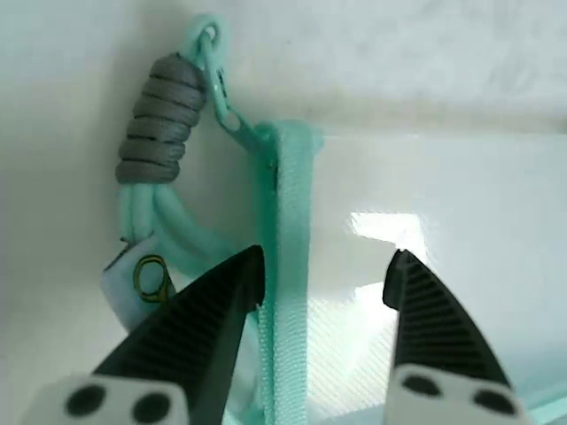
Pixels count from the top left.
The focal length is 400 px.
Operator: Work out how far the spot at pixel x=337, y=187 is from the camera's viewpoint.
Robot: ~154 mm.
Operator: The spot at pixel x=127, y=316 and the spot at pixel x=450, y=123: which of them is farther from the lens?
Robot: The spot at pixel x=450, y=123.
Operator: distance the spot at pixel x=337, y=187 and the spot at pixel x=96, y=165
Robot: ~84 mm.
